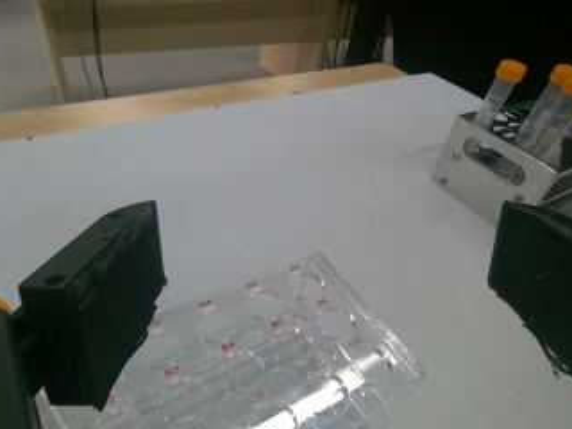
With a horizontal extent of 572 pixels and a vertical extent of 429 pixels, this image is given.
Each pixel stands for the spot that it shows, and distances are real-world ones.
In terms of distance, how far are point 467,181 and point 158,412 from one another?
0.34 metres

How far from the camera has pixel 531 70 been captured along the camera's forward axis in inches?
42.12

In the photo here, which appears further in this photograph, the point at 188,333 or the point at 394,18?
the point at 394,18

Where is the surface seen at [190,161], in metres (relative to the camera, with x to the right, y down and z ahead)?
(-0.093, -0.052, 0.379)

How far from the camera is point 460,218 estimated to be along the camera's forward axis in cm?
36.3

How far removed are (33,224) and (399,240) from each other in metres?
0.29

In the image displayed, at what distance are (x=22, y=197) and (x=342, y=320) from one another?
0.28m

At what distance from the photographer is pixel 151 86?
6.617ft

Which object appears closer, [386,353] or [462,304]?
[386,353]

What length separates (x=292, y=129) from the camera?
45.2 cm

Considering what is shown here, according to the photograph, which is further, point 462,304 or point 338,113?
point 338,113

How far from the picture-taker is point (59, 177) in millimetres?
336

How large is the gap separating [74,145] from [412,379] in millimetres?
362

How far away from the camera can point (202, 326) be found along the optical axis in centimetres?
16.6

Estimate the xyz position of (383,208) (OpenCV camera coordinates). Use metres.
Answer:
(0.090, -0.006, 0.361)

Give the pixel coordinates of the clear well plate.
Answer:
[283,356]

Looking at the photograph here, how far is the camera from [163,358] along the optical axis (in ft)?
0.50

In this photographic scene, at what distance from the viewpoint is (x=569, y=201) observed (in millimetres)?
372
